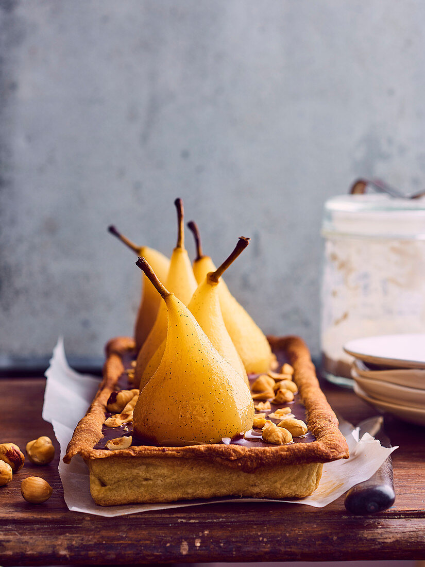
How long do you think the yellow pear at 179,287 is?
~4.7 inches

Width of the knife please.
~0.8 inches

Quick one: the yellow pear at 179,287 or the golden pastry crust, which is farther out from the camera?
the yellow pear

